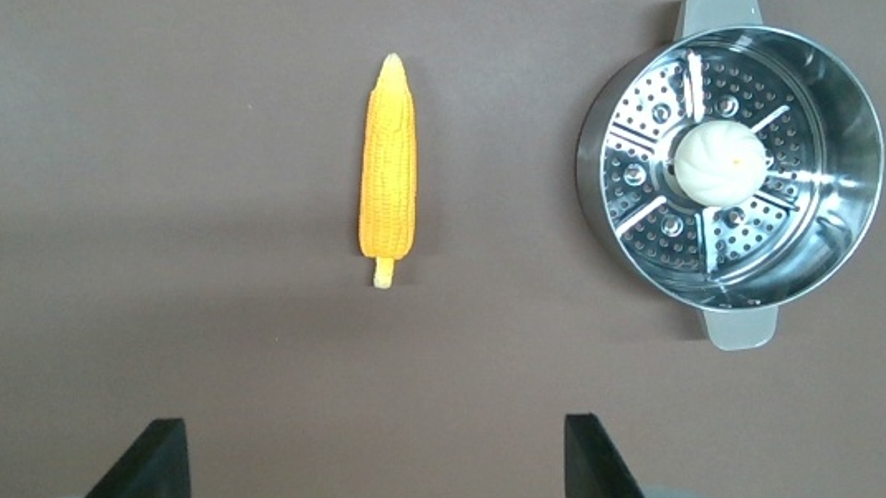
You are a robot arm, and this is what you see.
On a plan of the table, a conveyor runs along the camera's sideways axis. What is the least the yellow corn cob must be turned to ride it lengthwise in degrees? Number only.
90
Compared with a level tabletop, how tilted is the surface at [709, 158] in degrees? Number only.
20
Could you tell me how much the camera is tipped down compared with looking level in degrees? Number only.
79
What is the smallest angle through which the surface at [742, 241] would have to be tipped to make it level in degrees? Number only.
2
